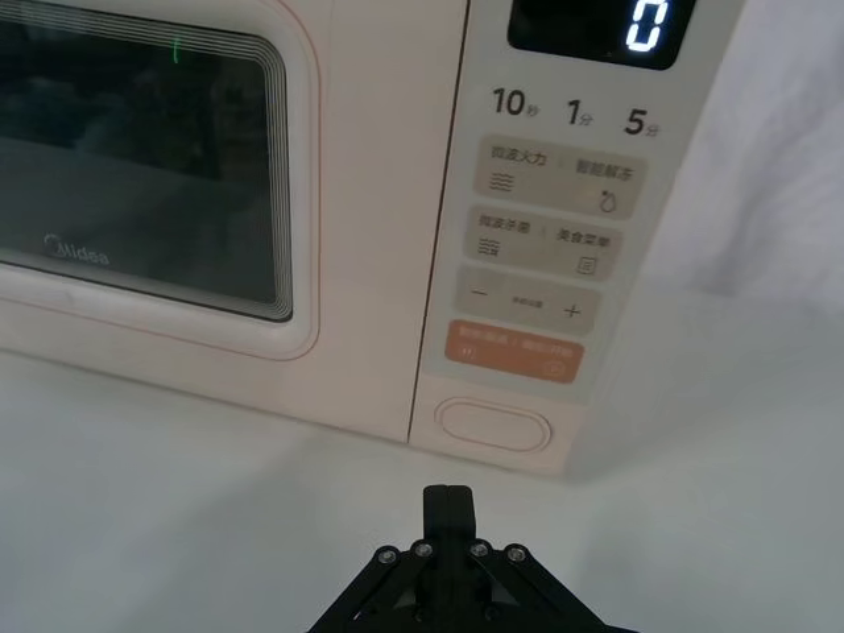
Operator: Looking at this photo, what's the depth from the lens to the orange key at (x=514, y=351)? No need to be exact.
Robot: 23 centimetres.
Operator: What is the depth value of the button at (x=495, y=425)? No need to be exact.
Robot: 26 centimetres.
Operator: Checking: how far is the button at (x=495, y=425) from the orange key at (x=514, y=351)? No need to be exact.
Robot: 5 centimetres.
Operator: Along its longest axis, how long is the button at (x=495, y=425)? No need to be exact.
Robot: 6 centimetres.
